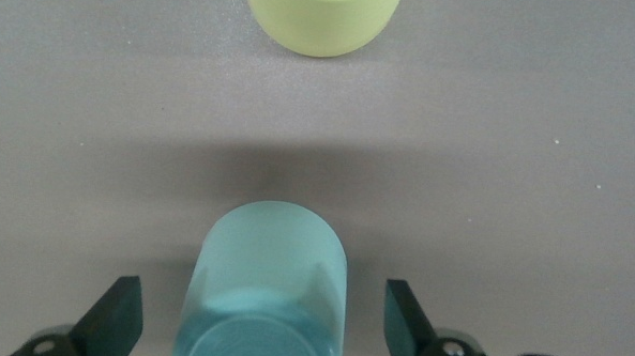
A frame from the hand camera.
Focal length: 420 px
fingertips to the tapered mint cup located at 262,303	0.035 meters.
